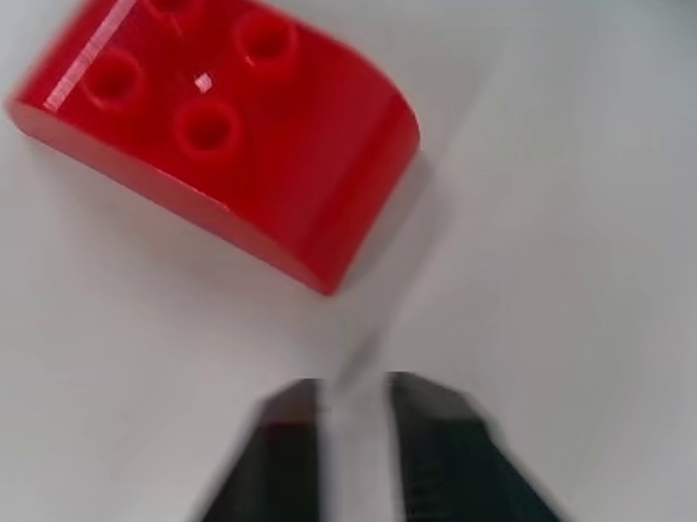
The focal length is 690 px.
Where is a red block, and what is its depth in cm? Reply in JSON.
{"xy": [177, 85], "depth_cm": 9.7}
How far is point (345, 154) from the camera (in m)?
0.098
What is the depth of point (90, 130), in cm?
9.8
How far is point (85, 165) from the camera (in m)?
0.119
